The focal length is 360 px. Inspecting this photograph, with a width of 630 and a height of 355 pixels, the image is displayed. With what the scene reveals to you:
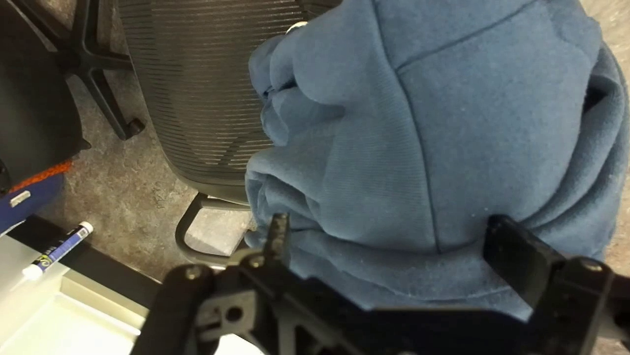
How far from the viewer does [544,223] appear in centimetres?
15.4

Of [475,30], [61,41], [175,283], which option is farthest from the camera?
[61,41]

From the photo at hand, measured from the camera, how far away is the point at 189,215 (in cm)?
82.4

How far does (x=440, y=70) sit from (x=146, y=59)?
79.0cm

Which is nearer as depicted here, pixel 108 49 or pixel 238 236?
pixel 108 49

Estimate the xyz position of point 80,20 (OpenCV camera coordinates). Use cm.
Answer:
(-72.5, -48.3, 111.0)

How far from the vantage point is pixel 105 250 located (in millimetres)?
1821

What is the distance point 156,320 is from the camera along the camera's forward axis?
0.291 feet

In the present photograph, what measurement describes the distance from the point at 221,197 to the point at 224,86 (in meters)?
0.24

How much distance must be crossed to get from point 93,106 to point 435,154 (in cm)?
154.5

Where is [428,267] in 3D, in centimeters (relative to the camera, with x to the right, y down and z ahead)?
(5.0, 4.0, 16.0)

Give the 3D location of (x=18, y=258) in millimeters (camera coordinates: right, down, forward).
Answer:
(-1307, 351, 1585)

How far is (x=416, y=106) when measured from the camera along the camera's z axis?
14.9 centimetres

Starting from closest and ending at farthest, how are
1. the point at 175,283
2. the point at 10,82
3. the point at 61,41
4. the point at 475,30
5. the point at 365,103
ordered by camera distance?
the point at 175,283, the point at 475,30, the point at 365,103, the point at 10,82, the point at 61,41

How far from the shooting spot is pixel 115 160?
1507 millimetres

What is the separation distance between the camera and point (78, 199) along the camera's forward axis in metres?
1.68

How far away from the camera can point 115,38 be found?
1204 millimetres

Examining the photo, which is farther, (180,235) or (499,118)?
(180,235)

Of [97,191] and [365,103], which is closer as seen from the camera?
[365,103]

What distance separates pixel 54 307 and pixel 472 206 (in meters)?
2.09

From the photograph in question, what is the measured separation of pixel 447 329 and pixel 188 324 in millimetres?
63

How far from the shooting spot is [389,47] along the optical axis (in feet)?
0.48

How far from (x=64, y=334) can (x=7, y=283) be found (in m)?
0.34
